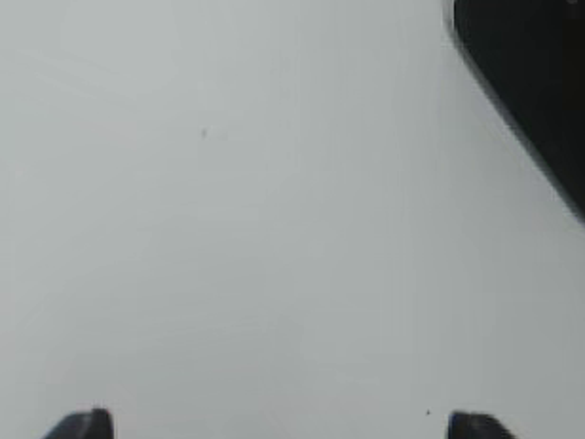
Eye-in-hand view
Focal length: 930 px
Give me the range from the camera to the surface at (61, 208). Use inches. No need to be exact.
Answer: 16 inches.
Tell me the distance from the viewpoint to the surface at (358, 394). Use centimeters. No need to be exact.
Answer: 36 centimeters.
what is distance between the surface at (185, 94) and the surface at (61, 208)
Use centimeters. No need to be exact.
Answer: 9 centimeters.
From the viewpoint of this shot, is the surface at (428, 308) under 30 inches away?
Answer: Yes.
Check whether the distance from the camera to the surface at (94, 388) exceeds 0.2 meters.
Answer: Yes.
